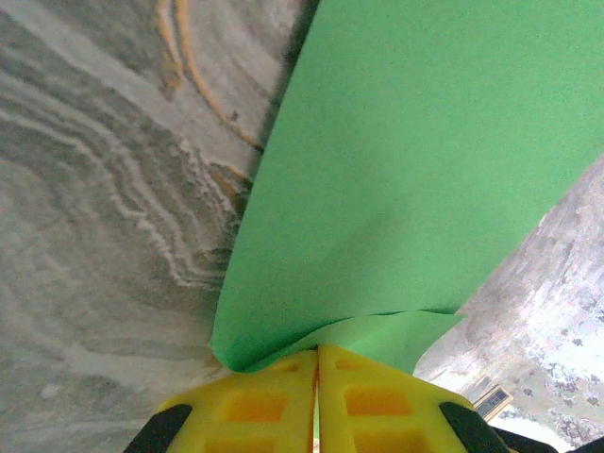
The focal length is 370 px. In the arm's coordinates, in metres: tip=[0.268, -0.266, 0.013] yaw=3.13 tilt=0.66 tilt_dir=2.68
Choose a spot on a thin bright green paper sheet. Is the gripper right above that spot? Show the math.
Thin bright green paper sheet: at (437, 122)
Spot straight below the gripper: (309, 363)
Offset right in the image ~ 0.026 m
Offset up in the image ~ 0.058 m
Image right, in the arm's axes = (cos(yaw), sin(yaw)) = (cos(3.13), sin(3.13)) = (-1.000, 0.012)
Image up, in the arm's axes = (-sin(yaw), cos(yaw)) = (-0.012, -1.000)
Move = offset right * image right + offset up * image up = 0.026 * (-1.000, 0.012) + 0.058 * (-0.012, -1.000) = (-0.027, -0.058) m
Goal = tip + move = (0.268, -0.266) + (-0.027, -0.058) = (0.241, -0.324) m
Distance to move = sqrt((-0.027)**2 + (-0.058)**2) = 0.064 m
Lined up (within 0.02 m)? 0.064 >= 0.02, so no
